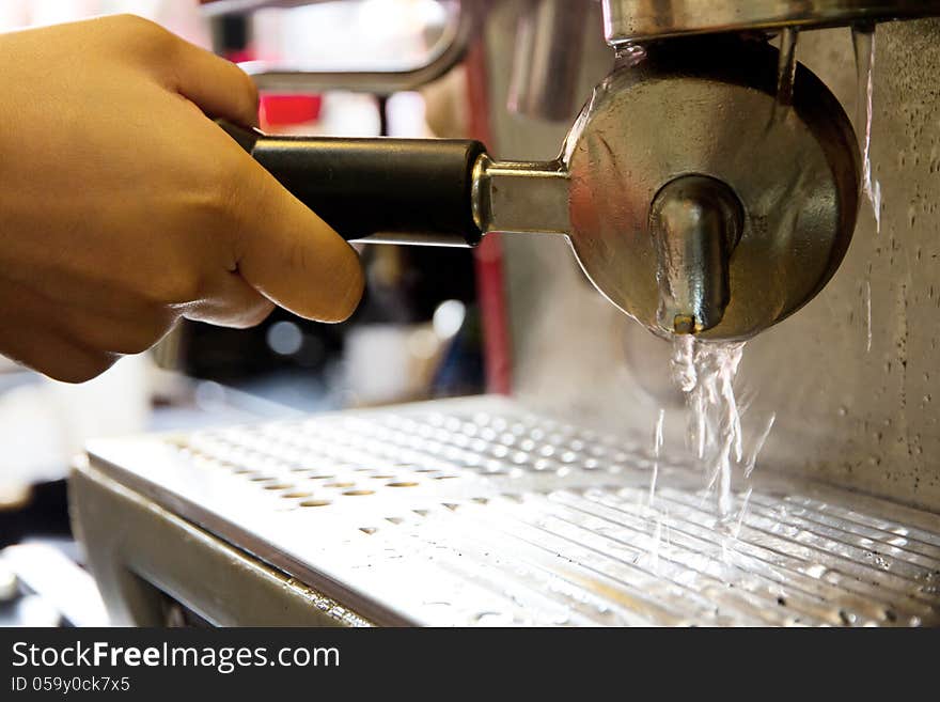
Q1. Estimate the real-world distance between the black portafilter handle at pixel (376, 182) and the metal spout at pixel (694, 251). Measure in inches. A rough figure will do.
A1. About 4 inches apart.

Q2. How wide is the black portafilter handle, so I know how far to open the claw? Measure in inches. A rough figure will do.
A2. roughly 1 inch

